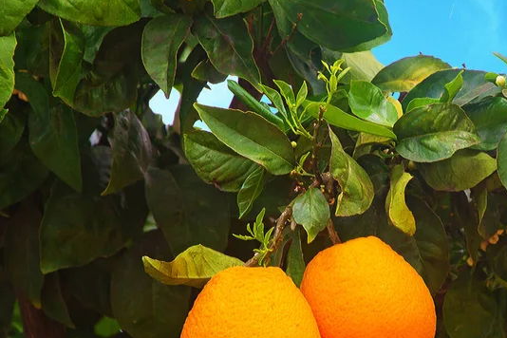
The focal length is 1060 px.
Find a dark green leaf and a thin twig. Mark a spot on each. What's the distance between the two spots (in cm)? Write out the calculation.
Dark green leaf: pixel (147, 296), depth: about 69.1 cm
Thin twig: pixel (289, 36), depth: about 61.8 cm
Gap across the image: about 17.9 cm
Depth gap = 69.1 - 61.8 = 7.3 cm
Distance = sqrt(gap across the image^2 + depth gap^2) = sqrt(17.9^2 + 7.3^2) = 19.3 cm
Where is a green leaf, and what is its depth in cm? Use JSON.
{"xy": [88, 218], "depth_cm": 70.1}
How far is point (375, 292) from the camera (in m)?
0.539
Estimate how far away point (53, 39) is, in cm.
58.8
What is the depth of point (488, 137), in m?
0.583
